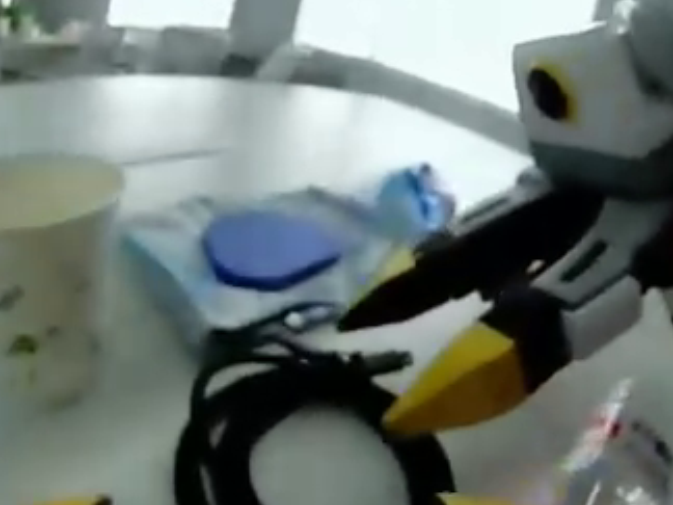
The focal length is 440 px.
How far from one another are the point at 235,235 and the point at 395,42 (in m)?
2.577

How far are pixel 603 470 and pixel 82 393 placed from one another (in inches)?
7.67

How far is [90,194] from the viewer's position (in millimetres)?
137

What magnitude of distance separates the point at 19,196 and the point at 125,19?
14.769 ft

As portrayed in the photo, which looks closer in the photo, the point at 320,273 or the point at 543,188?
the point at 543,188

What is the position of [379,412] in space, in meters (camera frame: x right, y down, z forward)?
(0.019, 0.065, 0.175)

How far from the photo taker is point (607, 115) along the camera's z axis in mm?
131

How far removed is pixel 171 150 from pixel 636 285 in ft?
1.431

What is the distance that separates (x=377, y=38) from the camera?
251.5 cm

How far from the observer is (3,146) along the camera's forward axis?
355mm

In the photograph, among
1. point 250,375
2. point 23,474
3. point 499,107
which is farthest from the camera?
point 499,107

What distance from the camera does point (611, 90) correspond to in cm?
12.6

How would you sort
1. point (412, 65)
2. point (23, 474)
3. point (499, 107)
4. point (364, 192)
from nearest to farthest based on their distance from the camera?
point (23, 474), point (364, 192), point (499, 107), point (412, 65)

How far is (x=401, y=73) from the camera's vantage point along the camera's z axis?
247.7 centimetres

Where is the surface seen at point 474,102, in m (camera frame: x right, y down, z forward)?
(0.786, -0.844, 2.295)

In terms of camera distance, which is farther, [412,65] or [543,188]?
[412,65]

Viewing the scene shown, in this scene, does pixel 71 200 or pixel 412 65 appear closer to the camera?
pixel 71 200

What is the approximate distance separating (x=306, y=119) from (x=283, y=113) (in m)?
0.045

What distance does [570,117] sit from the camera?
5.88 inches

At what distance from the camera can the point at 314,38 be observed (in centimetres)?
273.2

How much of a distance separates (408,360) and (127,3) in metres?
4.567

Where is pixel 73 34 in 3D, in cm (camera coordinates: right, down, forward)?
(-174.1, -162.8, 243.6)

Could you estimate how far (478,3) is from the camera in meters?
2.125
